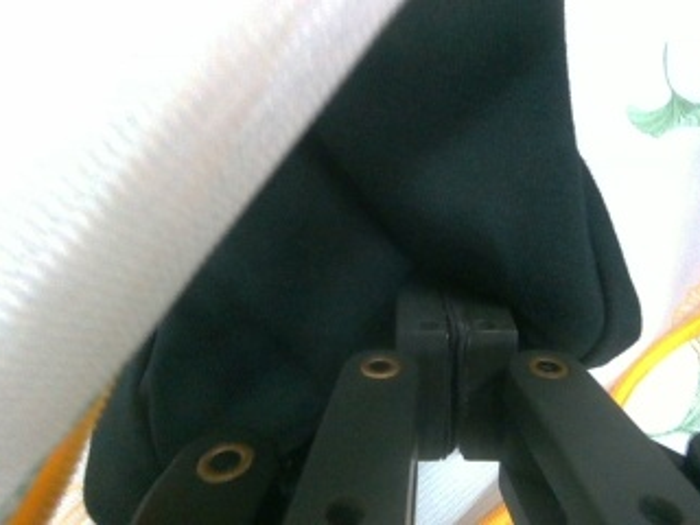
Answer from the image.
* **distance the spot at 532,158 to the spot at 694,106 (mm):** 163
* **distance the spot at 567,407 to the spot at 615,73 (mm):** 177
* **distance the spot at 484,143 to the spot at 652,25 (mm):** 180
* **farthest of the spot at 652,25 and the spot at 484,143:** spot at 652,25
* **depth to the spot at 567,407 (mm):** 63
